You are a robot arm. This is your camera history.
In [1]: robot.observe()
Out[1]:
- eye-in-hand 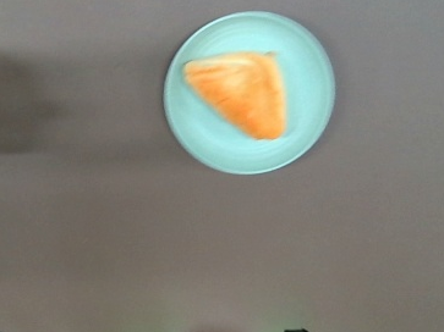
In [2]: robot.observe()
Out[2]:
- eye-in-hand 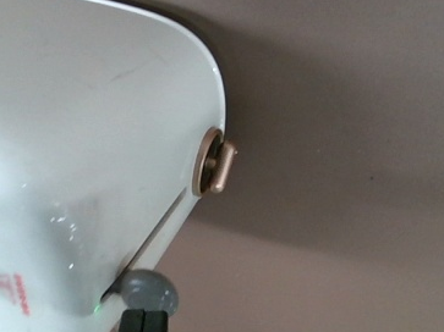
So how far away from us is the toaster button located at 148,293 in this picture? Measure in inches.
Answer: Its depth is about 7.1 in.
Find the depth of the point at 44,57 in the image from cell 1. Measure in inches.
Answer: The camera is 22.8 in from the point at 44,57 in the image from cell 1.
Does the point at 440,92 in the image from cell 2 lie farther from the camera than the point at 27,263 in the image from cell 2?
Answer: yes
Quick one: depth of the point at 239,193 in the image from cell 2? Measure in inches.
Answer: It's 12.7 in away.
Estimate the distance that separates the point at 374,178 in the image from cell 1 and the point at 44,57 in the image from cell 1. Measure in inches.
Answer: Around 17.8 in.
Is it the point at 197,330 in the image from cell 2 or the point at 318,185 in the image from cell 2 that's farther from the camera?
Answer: The point at 197,330 in the image from cell 2 sits farther back.
